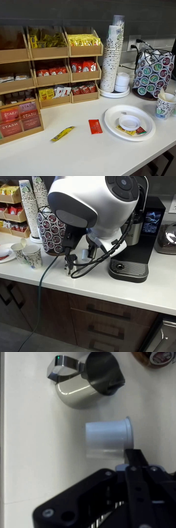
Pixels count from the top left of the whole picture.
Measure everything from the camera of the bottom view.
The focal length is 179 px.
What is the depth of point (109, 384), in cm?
24.8
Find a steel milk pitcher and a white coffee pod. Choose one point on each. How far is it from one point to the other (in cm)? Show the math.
Steel milk pitcher: at (81, 393), depth ≈ 26.2 cm
White coffee pod: at (108, 434), depth ≈ 17.4 cm
Offset across the image ≈ 7.3 cm
Depth offset = 26.2 - 17.4 = 8.8 cm
Total distance = √(offset across the image² + depth offset²) = √(7.3² + 8.8²) = 11.4 cm
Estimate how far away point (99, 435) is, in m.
0.175
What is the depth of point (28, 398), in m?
0.280
